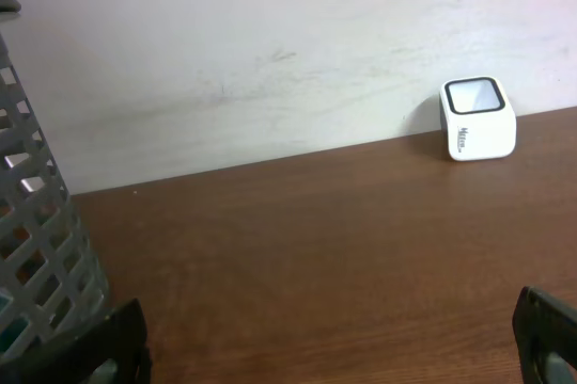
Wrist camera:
The TCP must translate sideways to align with the grey plastic lattice basket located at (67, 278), by 21.3 cm to the left.
The approach depth from the fingertips to the grey plastic lattice basket is about 15.7 cm.
